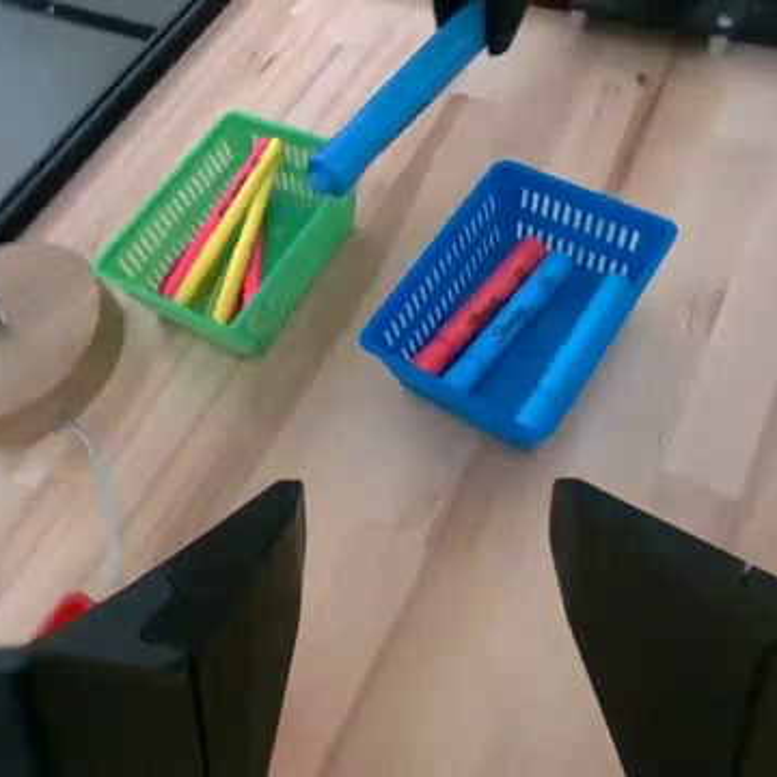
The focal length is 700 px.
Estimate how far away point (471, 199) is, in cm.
41.1
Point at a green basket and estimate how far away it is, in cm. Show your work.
Position in the image: (203, 165)
Endpoints: (168, 177), (312, 280)
Size in the image = √((312 − 168)² + (280 − 177)²) = 177 px
Actual size ≈ 12.0 cm
Depth = focal length × actual size / size in the image = 700 × 12.0 / 177 = 47.5 cm
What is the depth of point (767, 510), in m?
0.36
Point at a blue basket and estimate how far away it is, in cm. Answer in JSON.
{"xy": [611, 236], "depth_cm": 41.0}
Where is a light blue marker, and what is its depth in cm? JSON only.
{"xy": [529, 298], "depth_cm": 41.8}
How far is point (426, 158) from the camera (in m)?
0.51
